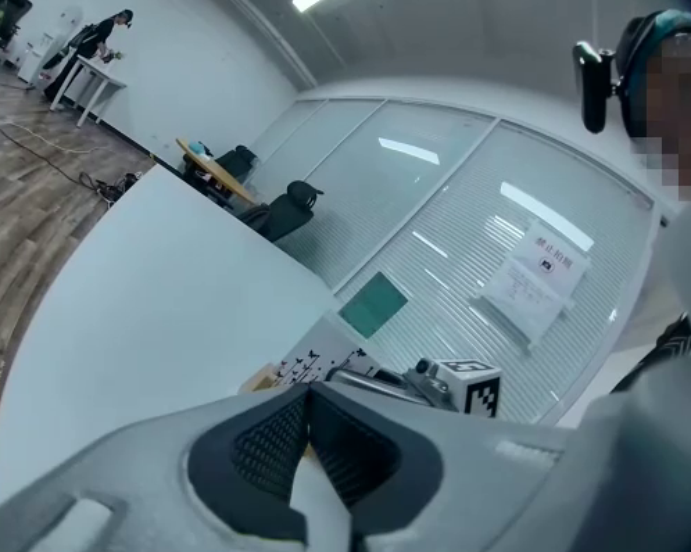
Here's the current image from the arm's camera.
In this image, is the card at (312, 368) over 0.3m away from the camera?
no
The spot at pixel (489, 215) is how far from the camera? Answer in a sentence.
The distance from the camera to the spot at pixel (489, 215) is 1.01m.
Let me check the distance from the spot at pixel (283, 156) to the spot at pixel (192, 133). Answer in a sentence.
The distance of the spot at pixel (283, 156) from the spot at pixel (192, 133) is about 2.15m.
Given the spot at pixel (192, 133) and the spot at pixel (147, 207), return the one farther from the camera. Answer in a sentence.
Of the spot at pixel (192, 133) and the spot at pixel (147, 207), the camera is farther from the spot at pixel (192, 133).
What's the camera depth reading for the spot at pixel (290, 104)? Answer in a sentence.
Measured from the camera, the spot at pixel (290, 104) is 3.30m away.
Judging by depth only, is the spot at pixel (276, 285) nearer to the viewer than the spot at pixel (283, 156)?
yes
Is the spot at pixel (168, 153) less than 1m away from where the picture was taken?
no
